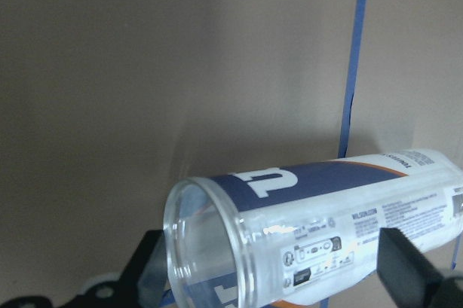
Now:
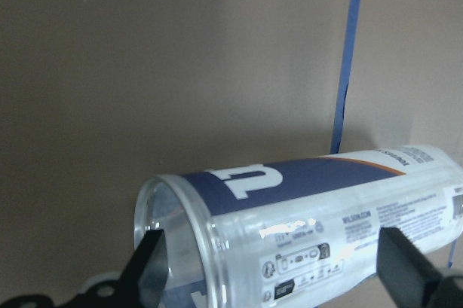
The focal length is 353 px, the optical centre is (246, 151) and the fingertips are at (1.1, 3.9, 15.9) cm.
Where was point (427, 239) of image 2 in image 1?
[429, 235]
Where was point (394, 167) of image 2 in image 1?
[397, 169]
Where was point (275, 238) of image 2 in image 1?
[293, 231]
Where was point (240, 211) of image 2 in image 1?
[263, 208]
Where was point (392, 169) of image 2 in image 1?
[395, 171]
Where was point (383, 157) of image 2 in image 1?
[387, 160]
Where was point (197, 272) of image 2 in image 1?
[220, 266]
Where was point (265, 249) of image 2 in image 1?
[285, 241]
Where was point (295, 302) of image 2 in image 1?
[312, 289]
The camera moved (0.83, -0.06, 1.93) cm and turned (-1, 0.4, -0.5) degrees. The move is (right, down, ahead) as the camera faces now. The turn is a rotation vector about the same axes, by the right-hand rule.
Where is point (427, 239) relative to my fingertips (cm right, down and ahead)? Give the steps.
Same point in image 1: (429, 235)
Lens distortion: small
Corrected for the turn = (429, 235) rotated by (1, -0.4, 0.5) degrees = (424, 230)
Shift in y = 230 - 239 = -9 px, too small to triangulate
Estimated depth ≈ 20.6 cm
Right of the camera = (x - centre x) · depth / focal length = (427 - 246) · 20.6 / 353 = 10.6 cm
Down from the camera = (y - centre y) · depth / focal length = (239 - 151) · 20.6 / 353 = 5.1 cm
From the fingertips = (right, down, depth) - fingertips = (10.6, 5.1, 20.6) - (1.1, 3.9, 15.9) = (9.5, 1.2, 4.7) cm
Is that point where the fingertips would close? no
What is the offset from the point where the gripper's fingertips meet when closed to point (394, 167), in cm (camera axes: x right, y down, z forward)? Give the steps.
Same point in image 1: (397, 169)
Lens distortion: small
Corrected for the turn = (397, 169) rotated by (1, -0.4, 0.5) degrees = (394, 164)
Shift in y = 164 - 167 = -3 px, too small to triangulate
Estimated depth ≈ 20.6 cm
Right of the camera = (x - centre x) · depth / focal length = (394 - 246) · 20.6 / 353 = 8.6 cm
Down from the camera = (y - centre y) · depth / focal length = (167 - 151) · 20.6 / 353 = 0.9 cm
From the fingertips = (right, down, depth) - fingertips = (8.6, 0.9, 20.6) - (1.1, 3.9, 15.9) = (7.5, -3.0, 4.7) cm
Is that point where the fingertips would close? no
